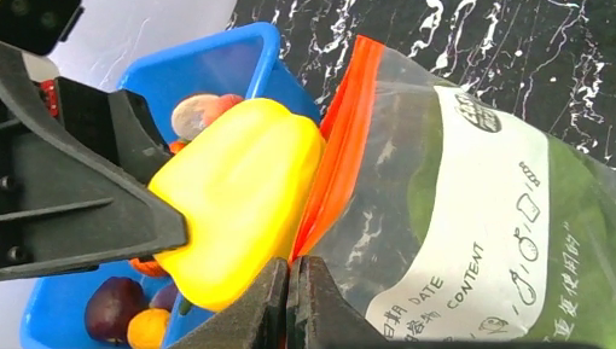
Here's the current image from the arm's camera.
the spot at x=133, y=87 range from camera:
72.5 centimetres.
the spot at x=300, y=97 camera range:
57.8 centimetres.
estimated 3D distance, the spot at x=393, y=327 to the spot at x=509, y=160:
7.6 centimetres.
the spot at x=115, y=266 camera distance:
69.3 centimetres.
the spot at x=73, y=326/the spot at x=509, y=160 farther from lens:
The spot at x=73, y=326.
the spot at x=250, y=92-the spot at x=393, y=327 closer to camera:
The spot at x=393, y=327.
